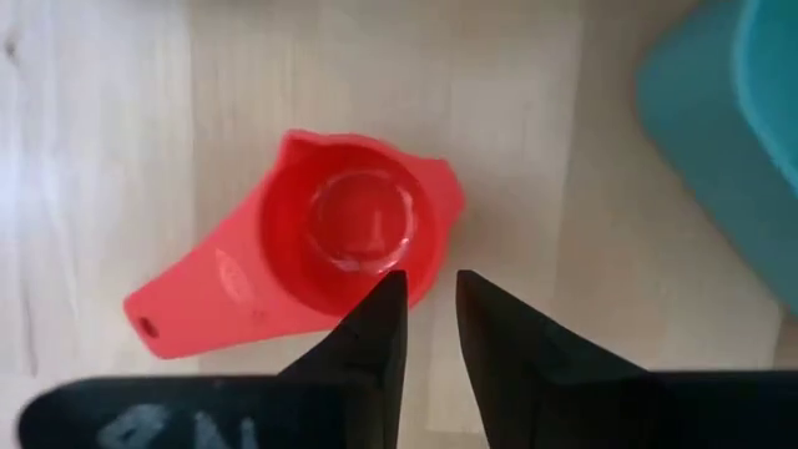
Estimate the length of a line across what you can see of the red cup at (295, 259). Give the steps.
True size: about 5.1 cm
Edges: (277, 160), (308, 330)
Apparent size = sqrt((308 - 277)^2 + (330 - 160)^2) = 173 px
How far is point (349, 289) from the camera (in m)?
0.135
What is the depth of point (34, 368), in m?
0.158
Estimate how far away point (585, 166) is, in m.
0.149
